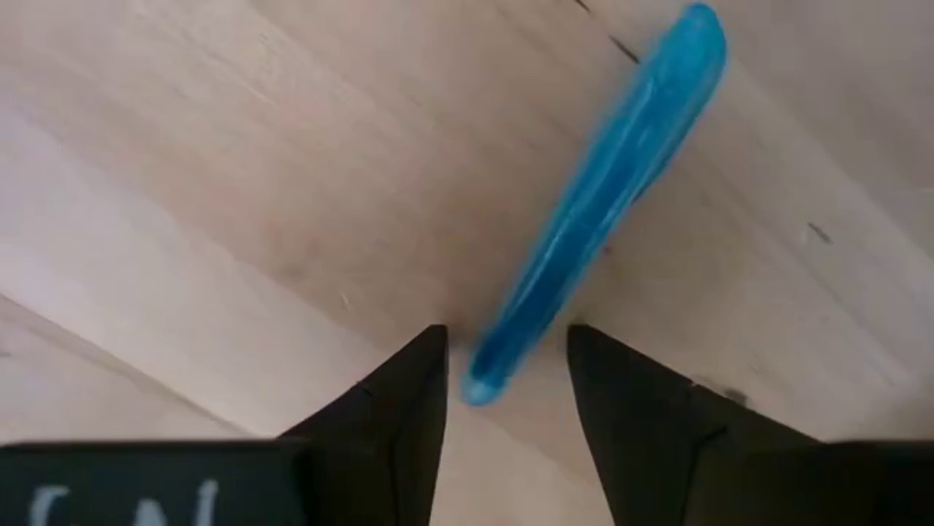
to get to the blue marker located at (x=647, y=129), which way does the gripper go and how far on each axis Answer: To get to the blue marker: 24 millimetres to the right, 49 millimetres up and 2 millimetres back.
